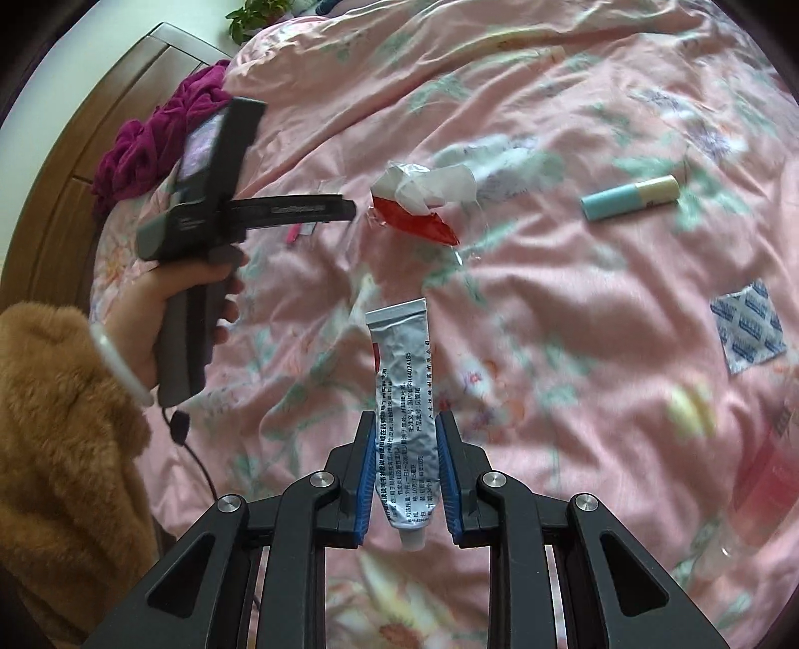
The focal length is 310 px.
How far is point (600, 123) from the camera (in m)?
0.148
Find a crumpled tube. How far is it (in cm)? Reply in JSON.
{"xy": [407, 414], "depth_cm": 10.8}
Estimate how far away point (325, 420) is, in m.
0.212
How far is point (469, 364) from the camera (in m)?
0.172
